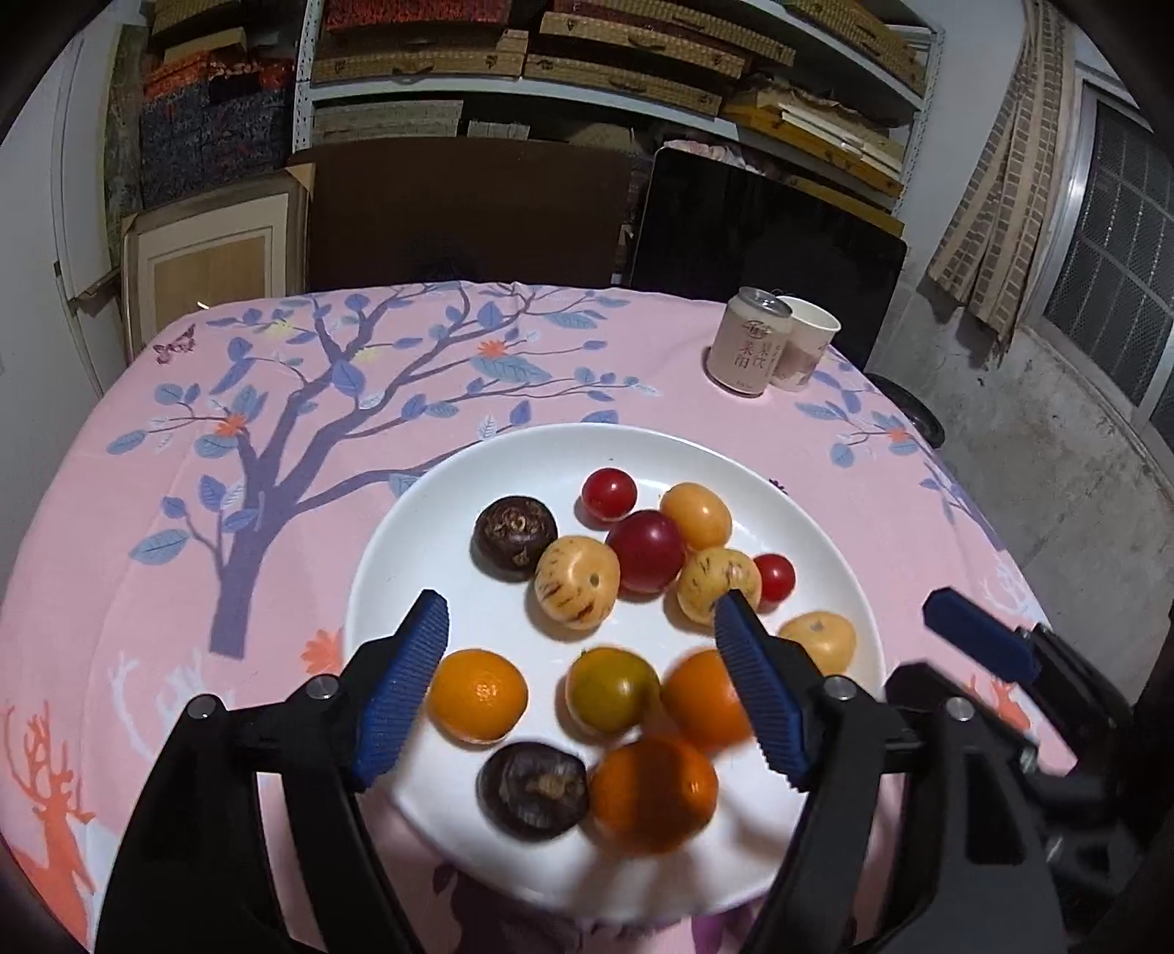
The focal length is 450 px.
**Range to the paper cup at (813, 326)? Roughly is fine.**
about 0.37 m

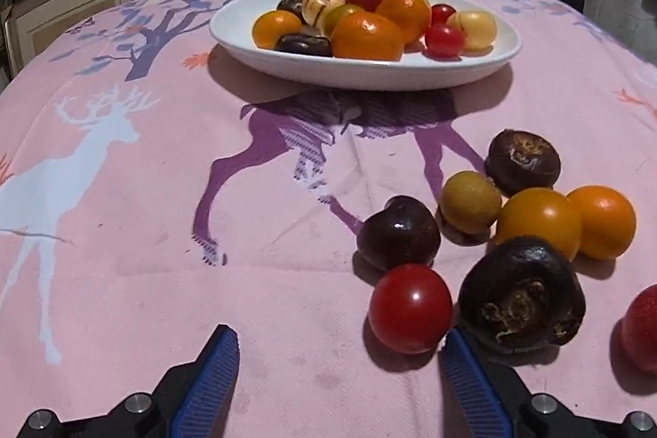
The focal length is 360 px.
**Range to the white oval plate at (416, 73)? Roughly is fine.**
about 0.18 m

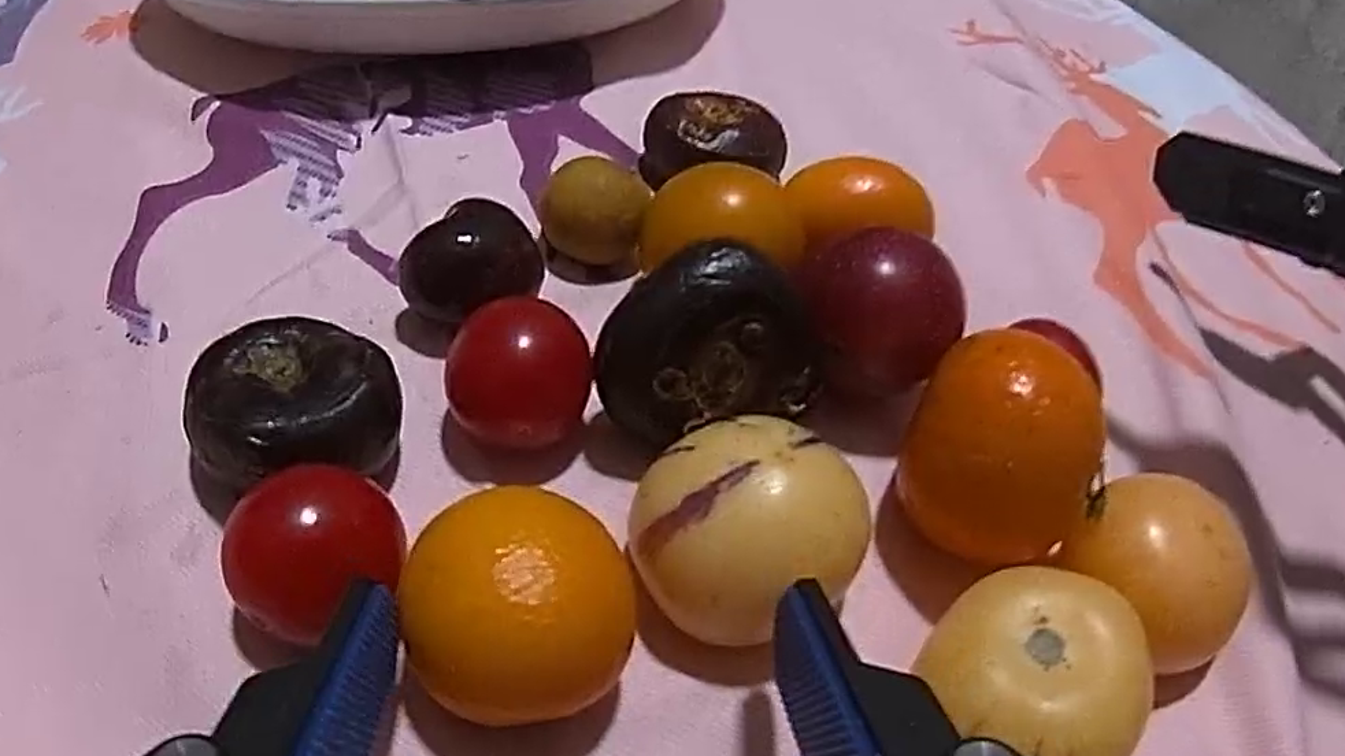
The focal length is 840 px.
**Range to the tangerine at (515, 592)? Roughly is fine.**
about 0.11 m

